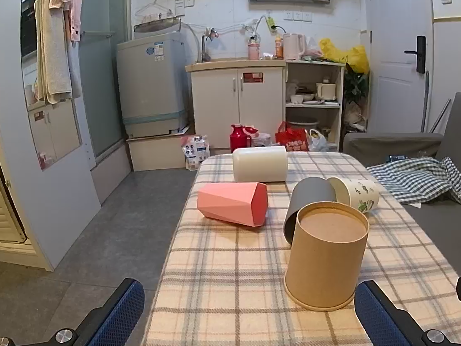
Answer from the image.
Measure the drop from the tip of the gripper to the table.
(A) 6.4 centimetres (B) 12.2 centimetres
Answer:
(B)
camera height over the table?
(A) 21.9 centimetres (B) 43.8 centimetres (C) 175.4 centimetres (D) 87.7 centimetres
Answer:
(A)
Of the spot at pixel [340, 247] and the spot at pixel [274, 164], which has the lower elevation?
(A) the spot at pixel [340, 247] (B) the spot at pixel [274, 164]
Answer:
(B)
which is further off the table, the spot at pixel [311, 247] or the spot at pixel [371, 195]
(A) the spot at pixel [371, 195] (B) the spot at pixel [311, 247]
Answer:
(B)
